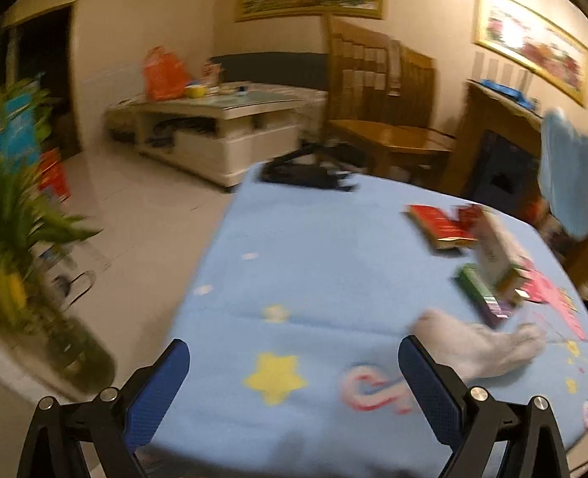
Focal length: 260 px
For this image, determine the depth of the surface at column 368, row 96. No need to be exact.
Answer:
1.10m
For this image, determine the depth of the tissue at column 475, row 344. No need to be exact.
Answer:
0.15m
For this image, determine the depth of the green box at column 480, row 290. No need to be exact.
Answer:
0.22m
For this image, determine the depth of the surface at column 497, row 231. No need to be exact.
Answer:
0.27m
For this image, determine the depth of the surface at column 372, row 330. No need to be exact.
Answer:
0.20m
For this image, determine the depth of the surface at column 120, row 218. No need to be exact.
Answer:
1.10m
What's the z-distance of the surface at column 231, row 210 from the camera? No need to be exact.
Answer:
0.32m
